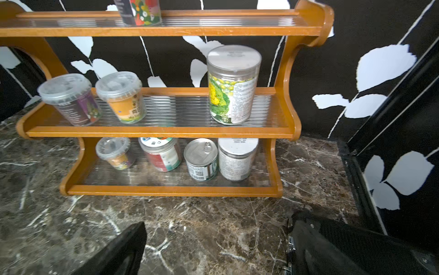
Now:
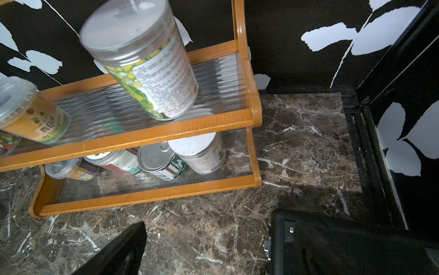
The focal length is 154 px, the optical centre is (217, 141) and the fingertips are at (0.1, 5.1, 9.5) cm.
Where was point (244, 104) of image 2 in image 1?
[284, 124]
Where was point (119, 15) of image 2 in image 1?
[230, 55]
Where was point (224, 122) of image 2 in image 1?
[273, 132]
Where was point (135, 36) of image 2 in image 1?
[246, 67]
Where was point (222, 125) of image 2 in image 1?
[272, 134]
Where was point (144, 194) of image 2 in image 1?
[177, 188]
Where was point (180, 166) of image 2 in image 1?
[214, 169]
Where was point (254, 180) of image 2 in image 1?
[277, 190]
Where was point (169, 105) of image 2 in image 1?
[238, 113]
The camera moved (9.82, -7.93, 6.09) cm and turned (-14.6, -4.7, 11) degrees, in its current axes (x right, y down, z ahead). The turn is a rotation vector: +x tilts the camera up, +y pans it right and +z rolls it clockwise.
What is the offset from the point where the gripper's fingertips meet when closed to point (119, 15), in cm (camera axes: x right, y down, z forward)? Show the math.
In image 1: (230, 55)
Lens distortion: small
Corrected for the turn = (230, 55) rotated by (14.6, 4.7, -11) degrees = (222, -10)
Parallax in x = 222 - 119 = 103 px
Pixels from centre = 222 - 217 = 5 px
Depth = (focal length * move right - pixels from centre * move ahead) / parallax = (154 * 9.82 - 5 * 6.09) / 103 = (1512.28 - 30.45) / 103 = 1481.83 / 103 = 14.4 cm
Right of the camera: about -9.2 cm
Down from the camera: about -11.0 cm
From the fingertips = (right, down, depth) - fingertips = (-9.2, -11.0, 14.4) - (0.1, 5.1, 9.5) = (-9.3, -16.1, 4.9) cm
Would the fingertips close on that exact spot? no
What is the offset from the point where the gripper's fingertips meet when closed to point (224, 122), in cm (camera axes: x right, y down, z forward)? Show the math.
In image 1: (273, 132)
Lens distortion: small
Corrected for the turn = (273, 132) rotated by (14.6, 4.7, -11) degrees = (285, 77)
Parallax in x = 285 - 224 = 61 px
Pixels from centre = 285 - 217 = 68 px
Depth = (focal length * move right - pixels from centre * move ahead) / parallax = (154 * 9.82 - 68 * 6.09) / 61 = (1512.28 - 414.12) / 61 = 1098.16 / 61 = 18.0 cm
Right of the camera: about 0.8 cm
Down from the camera: about -2.0 cm
From the fingertips = (right, down, depth) - fingertips = (0.8, -2.0, 18.0) - (0.1, 5.1, 9.5) = (0.7, -7.1, 8.5) cm
Would the fingertips close on that exact spot? no
